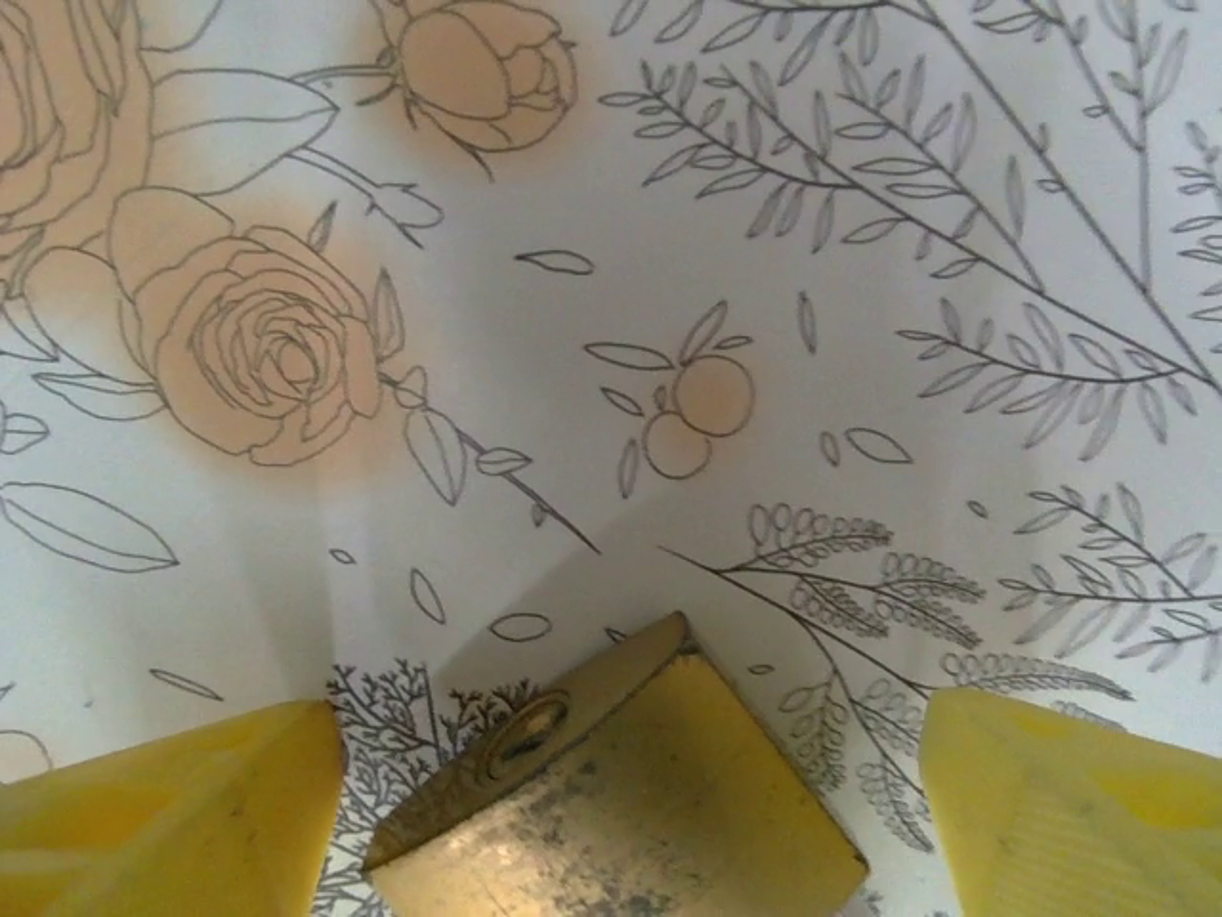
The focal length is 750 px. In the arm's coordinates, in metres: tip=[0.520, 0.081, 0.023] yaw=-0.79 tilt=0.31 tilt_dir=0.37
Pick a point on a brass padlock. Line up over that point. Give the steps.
Brass padlock: at (640, 830)
Where the gripper would land: (631, 732)
Gap right in the picture ≈ -0.001 m
Gap up in the picture ≈ -0.002 m
Picture right, in the arm's axes = (cos(yaw), sin(yaw)) = (cos(-0.79), sin(-0.79)) = (0.704, -0.710)
Picture up, in the arm's axes = (-sin(yaw), cos(yaw)) = (0.710, 0.704)
Move = gap right × picture right + gap up × picture up = -0.001 × (0.704, -0.710) + (-0.002) × (0.710, 0.704) = (-0.002, -0.001) m
Target = tip + move = (0.520, 0.081) + (-0.002, -0.001) = (0.518, 0.080) m
Length of the move = √((-0.002)² + (-0.001)²) = 0.002 m
Lined up before the move (within 0.02 m)? 0.002 < 0.02, so yes
